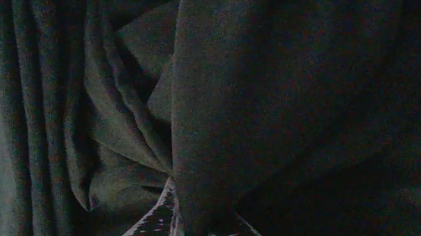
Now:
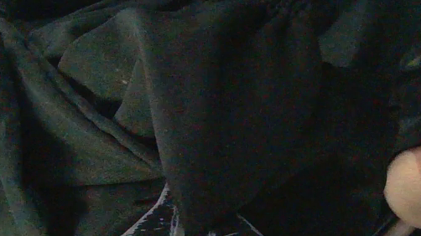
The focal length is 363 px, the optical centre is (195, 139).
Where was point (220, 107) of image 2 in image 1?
moved
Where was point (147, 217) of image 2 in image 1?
on the gripper
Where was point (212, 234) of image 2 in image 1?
on the gripper
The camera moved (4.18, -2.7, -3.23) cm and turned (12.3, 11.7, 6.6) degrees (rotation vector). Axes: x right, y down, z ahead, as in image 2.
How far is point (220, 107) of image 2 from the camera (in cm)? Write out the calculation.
Match in image 1: it moved, so can't triangulate
Depth: about 12.6 cm
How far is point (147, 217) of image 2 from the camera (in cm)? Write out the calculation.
Match in image 1: it moves with the camera, so can't triangulate
Depth: about 9.8 cm
